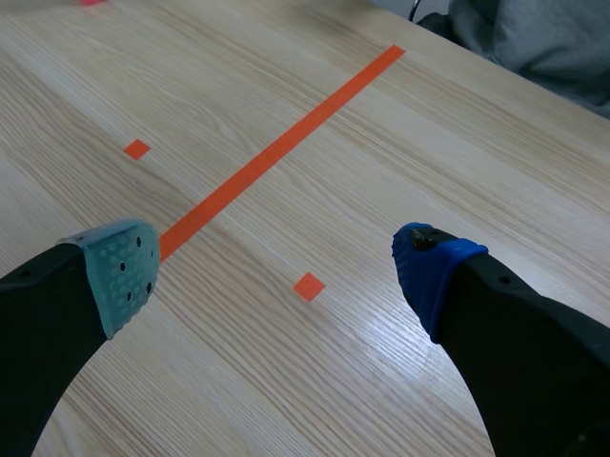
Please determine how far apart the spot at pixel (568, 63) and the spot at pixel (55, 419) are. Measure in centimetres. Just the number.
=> 68.7
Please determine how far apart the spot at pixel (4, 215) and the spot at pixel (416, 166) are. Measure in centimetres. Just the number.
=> 38.7
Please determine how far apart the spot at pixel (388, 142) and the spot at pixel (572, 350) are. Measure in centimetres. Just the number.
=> 36.0
